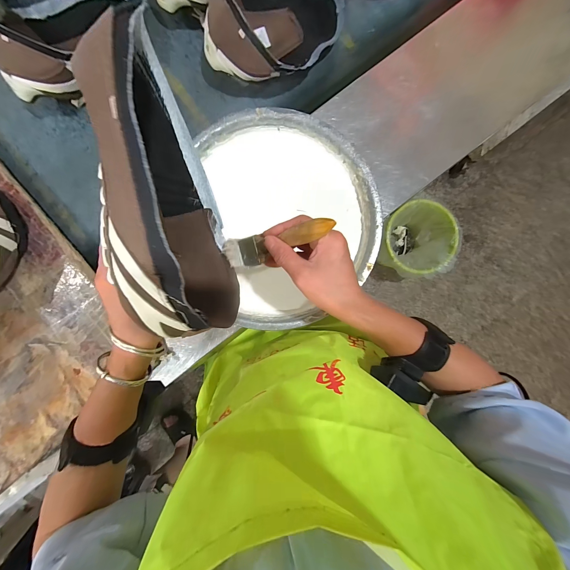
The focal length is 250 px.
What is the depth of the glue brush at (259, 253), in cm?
26.8
